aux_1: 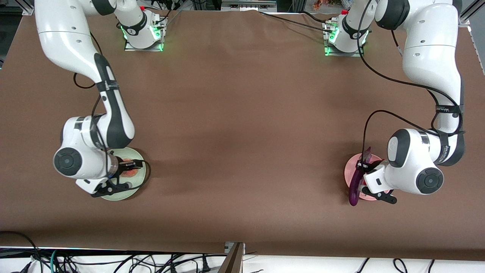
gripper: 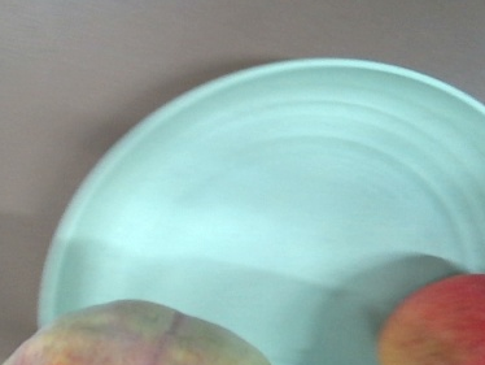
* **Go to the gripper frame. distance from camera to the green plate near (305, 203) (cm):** 22.6
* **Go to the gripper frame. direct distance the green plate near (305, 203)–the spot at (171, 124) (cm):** 6.9
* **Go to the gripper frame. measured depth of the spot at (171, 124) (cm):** 20.3
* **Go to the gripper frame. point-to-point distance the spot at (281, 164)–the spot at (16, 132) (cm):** 11.5
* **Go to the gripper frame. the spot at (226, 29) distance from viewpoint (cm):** 21.0
